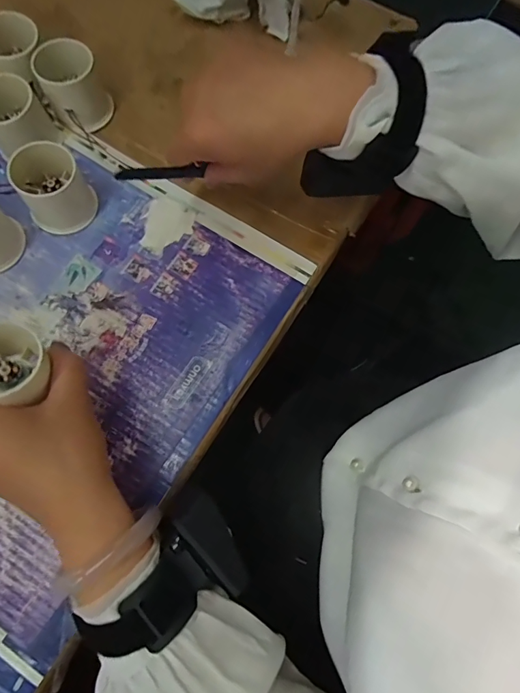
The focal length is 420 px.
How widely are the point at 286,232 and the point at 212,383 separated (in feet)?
0.488

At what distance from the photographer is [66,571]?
0.232 m

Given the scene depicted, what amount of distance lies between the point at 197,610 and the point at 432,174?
1.043 ft

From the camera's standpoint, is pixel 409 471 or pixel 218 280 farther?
pixel 218 280

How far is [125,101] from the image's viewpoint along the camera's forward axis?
0.405m

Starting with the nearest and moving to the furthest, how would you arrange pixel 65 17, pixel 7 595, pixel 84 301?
pixel 7 595 → pixel 84 301 → pixel 65 17

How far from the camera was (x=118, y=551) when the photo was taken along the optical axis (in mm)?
237

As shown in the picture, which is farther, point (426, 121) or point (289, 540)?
point (289, 540)

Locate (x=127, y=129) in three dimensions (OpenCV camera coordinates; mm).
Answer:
(-126, -206, 395)

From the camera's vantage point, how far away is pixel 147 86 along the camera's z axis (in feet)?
1.344

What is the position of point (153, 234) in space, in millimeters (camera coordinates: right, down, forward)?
(-93, -99, 365)

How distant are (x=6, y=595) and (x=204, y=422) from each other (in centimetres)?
17.8

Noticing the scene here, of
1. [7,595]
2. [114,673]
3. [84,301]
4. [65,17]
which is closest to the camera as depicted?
[114,673]

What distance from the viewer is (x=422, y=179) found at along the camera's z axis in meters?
0.287

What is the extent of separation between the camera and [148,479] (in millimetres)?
309

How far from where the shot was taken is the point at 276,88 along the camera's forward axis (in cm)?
24.3

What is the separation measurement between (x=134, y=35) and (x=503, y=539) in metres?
0.527

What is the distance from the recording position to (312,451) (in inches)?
13.83

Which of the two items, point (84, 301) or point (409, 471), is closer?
point (409, 471)

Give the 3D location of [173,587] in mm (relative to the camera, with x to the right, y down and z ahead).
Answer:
(-52, 146, 251)

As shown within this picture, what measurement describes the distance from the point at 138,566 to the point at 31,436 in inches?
3.79

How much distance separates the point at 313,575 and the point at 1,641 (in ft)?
0.723

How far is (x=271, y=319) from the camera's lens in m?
0.349
